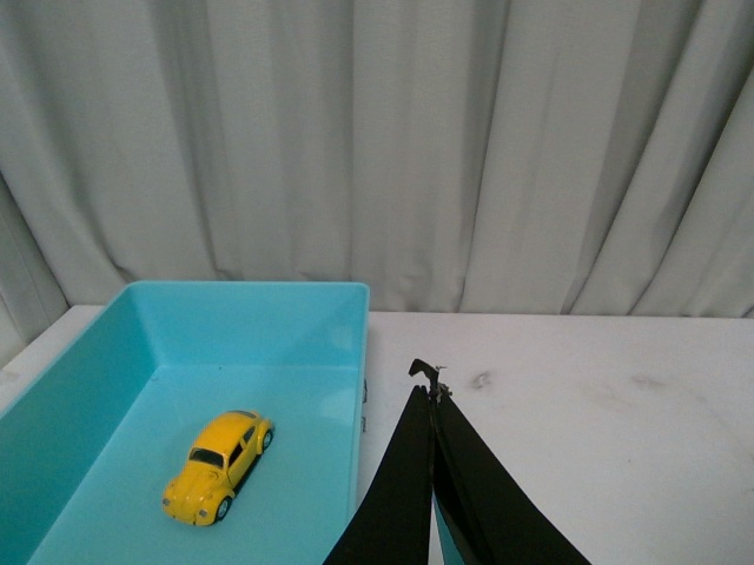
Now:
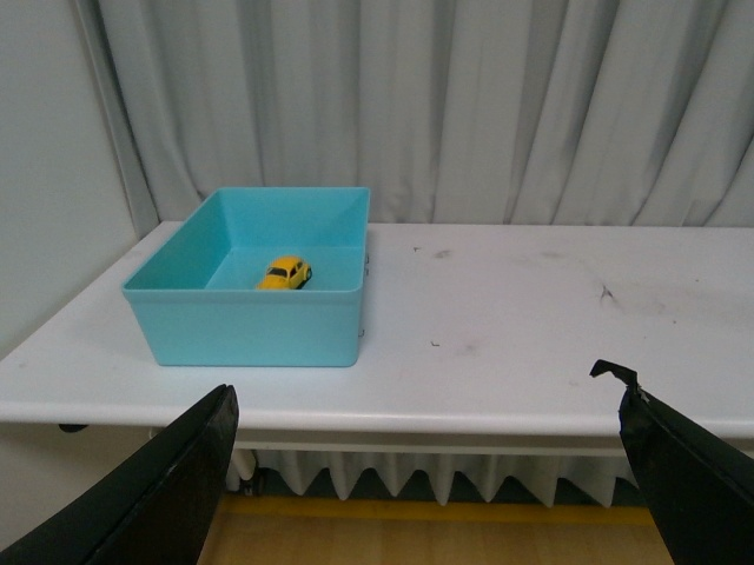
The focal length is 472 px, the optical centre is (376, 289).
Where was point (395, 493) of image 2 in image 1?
hidden
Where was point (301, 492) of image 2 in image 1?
hidden
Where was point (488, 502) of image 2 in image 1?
hidden
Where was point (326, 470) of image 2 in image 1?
hidden
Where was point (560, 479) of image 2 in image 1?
hidden
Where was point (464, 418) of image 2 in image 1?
hidden
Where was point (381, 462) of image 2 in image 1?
hidden
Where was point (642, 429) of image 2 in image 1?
on the gripper
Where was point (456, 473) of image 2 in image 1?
hidden
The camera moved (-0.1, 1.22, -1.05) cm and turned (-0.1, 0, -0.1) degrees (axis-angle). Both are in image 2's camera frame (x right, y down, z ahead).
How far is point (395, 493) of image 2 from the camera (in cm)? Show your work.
Match in image 1: hidden, so can't triangulate
Estimated depth ≈ 99.0 cm
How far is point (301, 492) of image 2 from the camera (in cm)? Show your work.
Match in image 1: hidden, so can't triangulate
Estimated depth ≈ 100.3 cm
